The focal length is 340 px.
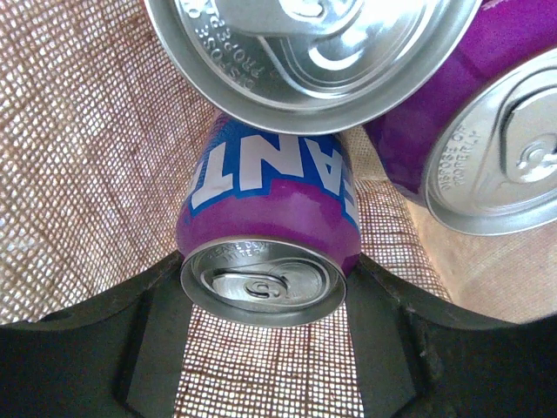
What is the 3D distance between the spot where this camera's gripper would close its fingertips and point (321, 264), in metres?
0.050

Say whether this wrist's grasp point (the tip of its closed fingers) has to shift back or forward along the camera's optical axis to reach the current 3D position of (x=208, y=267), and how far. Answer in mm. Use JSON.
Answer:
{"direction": "back", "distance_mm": 44}

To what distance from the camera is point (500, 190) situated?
0.293ft

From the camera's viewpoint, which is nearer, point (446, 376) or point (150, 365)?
point (446, 376)

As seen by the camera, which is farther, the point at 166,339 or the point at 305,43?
the point at 166,339

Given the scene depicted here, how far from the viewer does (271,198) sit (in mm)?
98

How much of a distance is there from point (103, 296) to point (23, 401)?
0.122 feet

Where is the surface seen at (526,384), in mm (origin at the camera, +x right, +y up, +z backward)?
(34, -23, -46)

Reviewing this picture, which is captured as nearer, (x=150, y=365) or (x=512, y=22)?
(x=512, y=22)

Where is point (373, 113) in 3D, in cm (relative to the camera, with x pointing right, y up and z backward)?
(2.0, 2.0, -6.9)

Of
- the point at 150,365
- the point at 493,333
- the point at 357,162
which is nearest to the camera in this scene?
the point at 493,333

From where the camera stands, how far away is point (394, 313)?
3.36 inches

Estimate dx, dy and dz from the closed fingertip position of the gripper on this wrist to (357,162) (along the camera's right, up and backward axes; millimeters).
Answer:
(55, 50, -66)

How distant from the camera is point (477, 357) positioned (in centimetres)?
5.1

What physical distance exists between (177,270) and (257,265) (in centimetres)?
3.3

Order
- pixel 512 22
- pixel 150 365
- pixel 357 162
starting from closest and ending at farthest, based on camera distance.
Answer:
pixel 512 22 < pixel 150 365 < pixel 357 162

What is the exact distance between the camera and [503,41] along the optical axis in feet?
0.227

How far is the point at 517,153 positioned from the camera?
0.081m

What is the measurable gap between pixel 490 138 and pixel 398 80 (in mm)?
30

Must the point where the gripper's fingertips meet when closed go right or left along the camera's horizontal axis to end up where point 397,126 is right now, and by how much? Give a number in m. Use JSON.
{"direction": "right", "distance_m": 0.033}

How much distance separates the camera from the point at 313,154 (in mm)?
115

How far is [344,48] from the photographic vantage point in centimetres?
6.1

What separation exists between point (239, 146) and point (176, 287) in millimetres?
53

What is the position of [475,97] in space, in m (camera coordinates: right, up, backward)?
(0.042, 0.024, -0.071)

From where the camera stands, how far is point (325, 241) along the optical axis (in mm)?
101

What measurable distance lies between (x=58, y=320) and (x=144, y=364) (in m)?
0.028
